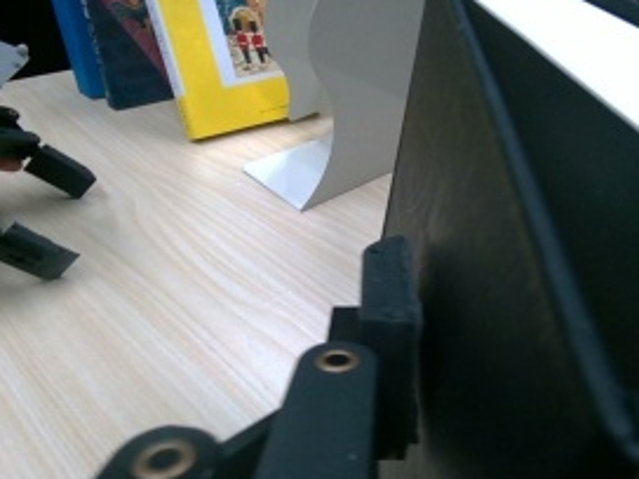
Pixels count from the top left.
<question>I want to know how far the spot at pixel (41,393) is from the camera. [cm] Round it. Answer in JSON.</question>
<answer>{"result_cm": 27}</answer>
<question>Distance from camera to the spot at pixel (252,210) minus distance to the spot at pixel (337,38): what is it (cm)? Round it. Answer in JSON.</question>
<answer>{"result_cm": 7}</answer>
<question>What's the difference between how far the spot at pixel (259,221) is and how far the spot at pixel (59,315) is from the camera (cm)? Round it. Answer in JSON.</question>
<answer>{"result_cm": 8}</answer>
<question>Tell me how far into the scene the spot at pixel (306,78) sits, measured from the camera. [cm] Round it. Answer in JSON.</question>
<answer>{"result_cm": 47}</answer>
<question>distance from camera to the spot at pixel (297,407) (cm)? Round it. Answer in JSON.</question>
<answer>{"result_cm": 6}</answer>
<question>how far away is the spot at pixel (297,407) from the spot at pixel (41,393)
[cm] Round it. Answer in JSON.</question>
<answer>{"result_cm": 25}</answer>
